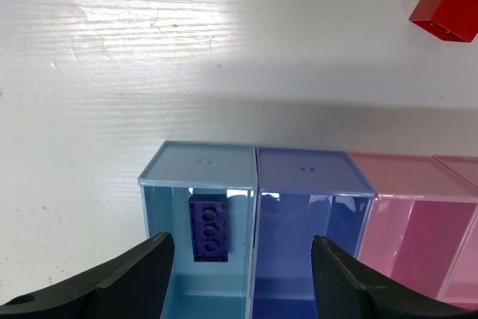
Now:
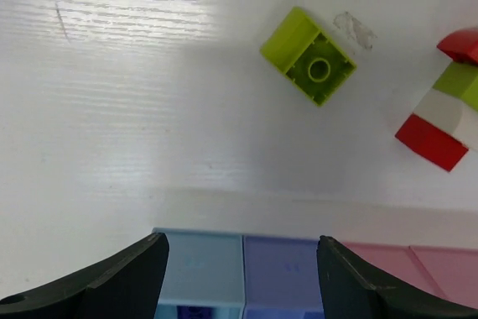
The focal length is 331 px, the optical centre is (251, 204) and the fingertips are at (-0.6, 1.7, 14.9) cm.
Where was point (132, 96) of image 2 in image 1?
out of view
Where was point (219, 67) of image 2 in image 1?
out of view
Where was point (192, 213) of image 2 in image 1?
[204, 122]
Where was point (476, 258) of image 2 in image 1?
out of view
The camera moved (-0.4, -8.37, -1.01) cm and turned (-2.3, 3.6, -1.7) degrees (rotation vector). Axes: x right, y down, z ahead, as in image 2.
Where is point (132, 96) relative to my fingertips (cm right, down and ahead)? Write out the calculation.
Match in image 1: out of view, so can't triangulate
Depth by eye ≈ 21.4 cm
Right of the camera = (x - centre x) * depth / focal length = (132 - 251) * 21.4 / 331 = -7.7 cm
Down from the camera = (y - centre y) * depth / focal length = (96 - 204) * 21.4 / 331 = -7.0 cm
Offset = (right, down, depth) - fingertips = (-7.7, -7.0, 21.4) - (-0.6, 1.7, 14.9) = (-7.1, -8.7, 6.5) cm
Between the fingers? no
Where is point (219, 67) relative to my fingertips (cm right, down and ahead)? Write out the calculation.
Match in image 1: out of view, so can't triangulate
Depth by eye ≈ 20.7 cm
Right of the camera = (x - centre x) * depth / focal length = (219 - 251) * 20.7 / 331 = -2.0 cm
Down from the camera = (y - centre y) * depth / focal length = (67 - 204) * 20.7 / 331 = -8.6 cm
Offset = (right, down, depth) - fingertips = (-2.0, -8.6, 20.7) - (-0.6, 1.7, 14.9) = (-1.4, -10.3, 5.8) cm
Between the fingers? no
